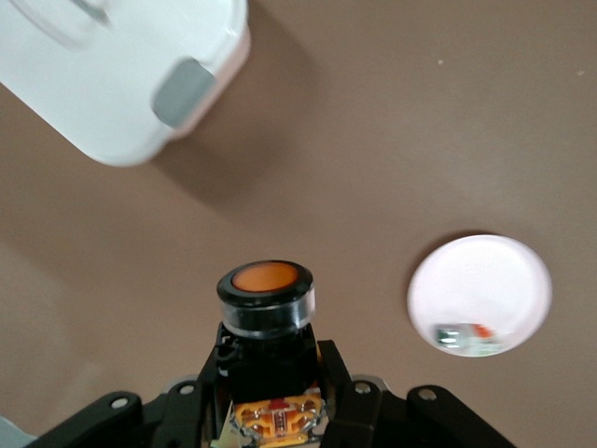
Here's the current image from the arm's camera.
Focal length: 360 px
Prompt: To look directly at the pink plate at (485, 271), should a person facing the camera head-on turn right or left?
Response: Left

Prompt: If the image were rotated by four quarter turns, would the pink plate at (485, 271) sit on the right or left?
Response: Right

